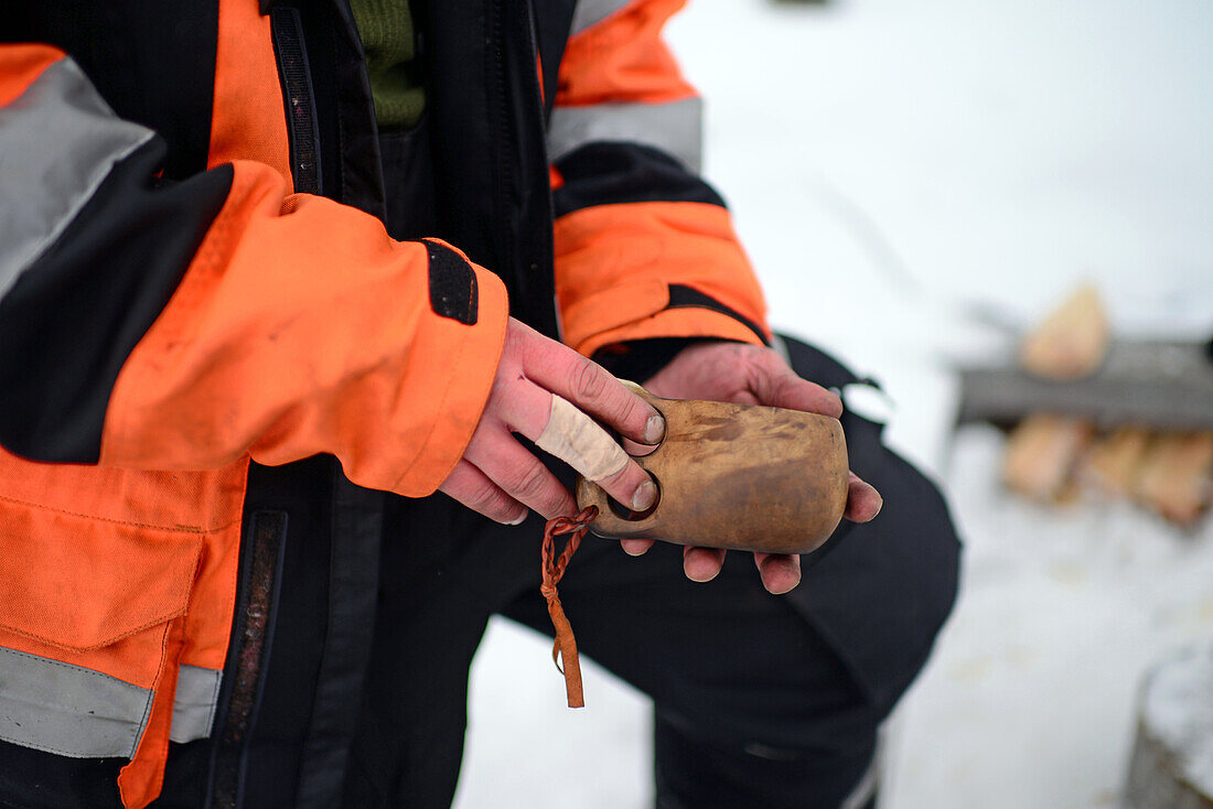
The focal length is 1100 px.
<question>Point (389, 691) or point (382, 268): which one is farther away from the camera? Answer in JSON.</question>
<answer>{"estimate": "point (389, 691)"}</answer>
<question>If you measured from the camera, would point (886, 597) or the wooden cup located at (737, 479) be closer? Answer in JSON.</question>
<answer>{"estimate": "wooden cup located at (737, 479)"}</answer>
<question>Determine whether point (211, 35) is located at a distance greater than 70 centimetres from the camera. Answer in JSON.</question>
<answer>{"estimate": false}</answer>
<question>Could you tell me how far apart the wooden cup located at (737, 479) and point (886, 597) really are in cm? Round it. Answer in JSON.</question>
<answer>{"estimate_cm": 20}</answer>
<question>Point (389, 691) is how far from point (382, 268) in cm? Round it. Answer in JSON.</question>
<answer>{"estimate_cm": 29}</answer>
